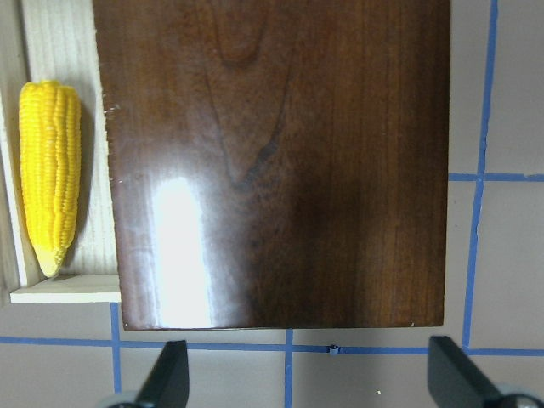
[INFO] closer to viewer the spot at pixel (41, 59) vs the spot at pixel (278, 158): the spot at pixel (278, 158)
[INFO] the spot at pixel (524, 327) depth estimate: 22.4 in
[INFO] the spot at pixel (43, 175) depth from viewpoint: 14.3 in
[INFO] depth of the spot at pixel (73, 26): 17.0 in
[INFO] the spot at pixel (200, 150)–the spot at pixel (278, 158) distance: 2.3 in
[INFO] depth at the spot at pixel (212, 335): 22.1 in
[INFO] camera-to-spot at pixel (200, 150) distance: 11.5 in
